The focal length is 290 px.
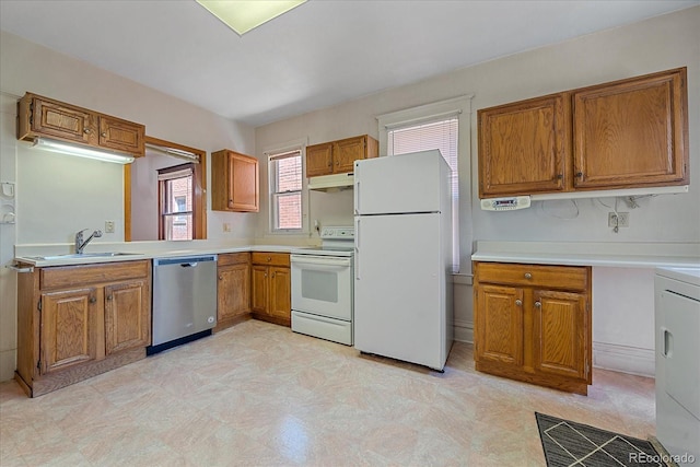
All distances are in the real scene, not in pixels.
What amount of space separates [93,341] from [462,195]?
3.42 metres

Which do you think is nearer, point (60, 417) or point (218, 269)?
point (60, 417)

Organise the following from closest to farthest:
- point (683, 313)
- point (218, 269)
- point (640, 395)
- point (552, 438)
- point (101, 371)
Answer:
point (683, 313), point (552, 438), point (640, 395), point (101, 371), point (218, 269)

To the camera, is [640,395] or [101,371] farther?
[101,371]

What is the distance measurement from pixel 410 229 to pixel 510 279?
0.82 meters

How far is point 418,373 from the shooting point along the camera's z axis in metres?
2.35

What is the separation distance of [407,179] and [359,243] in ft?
2.29

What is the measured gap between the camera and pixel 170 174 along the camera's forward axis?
4148 mm

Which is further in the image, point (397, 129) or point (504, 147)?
point (397, 129)

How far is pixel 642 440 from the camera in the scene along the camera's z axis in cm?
158

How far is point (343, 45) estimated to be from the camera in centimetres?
257

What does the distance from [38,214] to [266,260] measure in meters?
2.02

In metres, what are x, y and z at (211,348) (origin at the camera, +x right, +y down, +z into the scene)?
(-1.35, 1.12, 2.87)

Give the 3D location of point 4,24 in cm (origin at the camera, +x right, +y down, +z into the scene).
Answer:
(-265, -161, 227)

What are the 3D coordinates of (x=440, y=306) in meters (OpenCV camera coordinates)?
(0.70, 0.57, 2.30)

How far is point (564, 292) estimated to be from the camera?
202 cm

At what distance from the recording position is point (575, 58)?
2508 millimetres

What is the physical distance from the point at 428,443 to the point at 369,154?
8.78 ft

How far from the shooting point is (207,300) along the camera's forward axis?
10.3 feet

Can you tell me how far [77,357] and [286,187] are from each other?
113 inches

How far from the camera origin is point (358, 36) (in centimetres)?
245

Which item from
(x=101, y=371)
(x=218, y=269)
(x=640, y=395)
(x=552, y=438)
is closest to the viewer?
(x=552, y=438)

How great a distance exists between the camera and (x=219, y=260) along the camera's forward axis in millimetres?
3311
